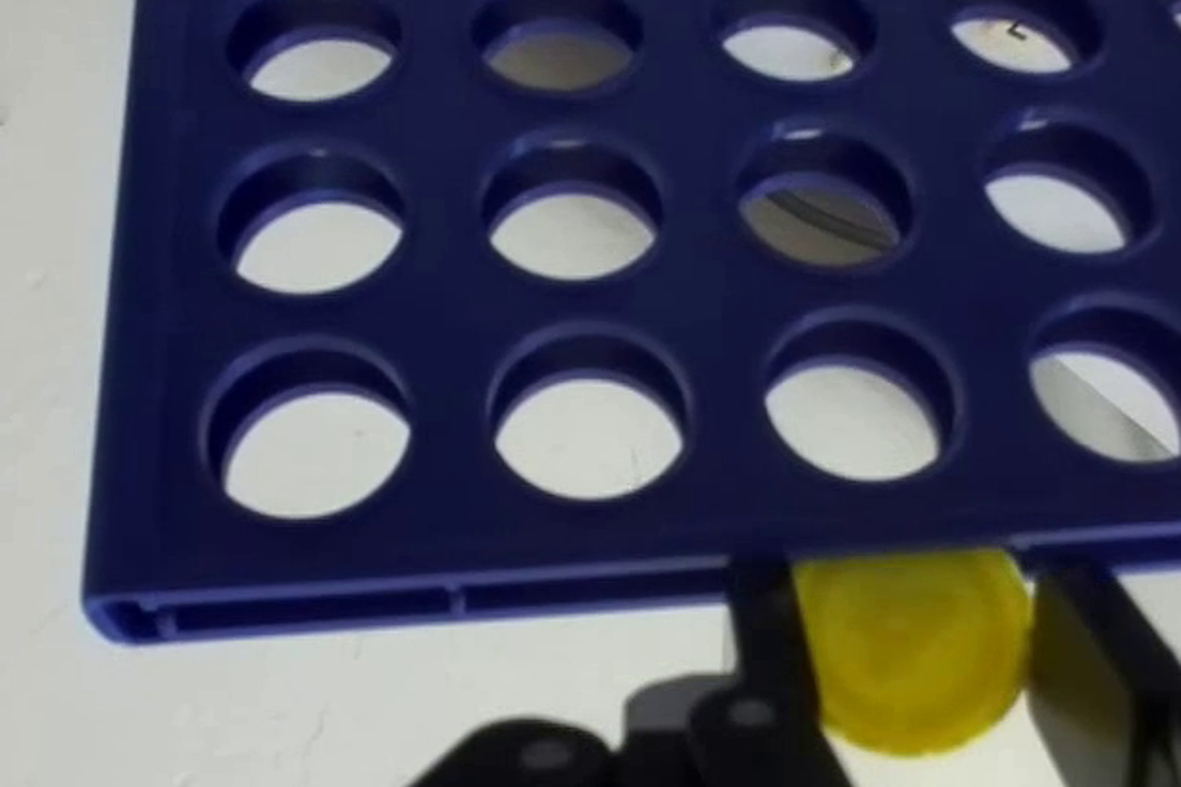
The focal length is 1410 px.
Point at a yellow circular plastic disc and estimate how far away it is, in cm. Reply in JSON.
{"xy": [912, 659], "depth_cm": 16.0}
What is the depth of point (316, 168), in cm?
18.6
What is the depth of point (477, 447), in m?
0.169
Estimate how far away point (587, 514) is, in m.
0.165
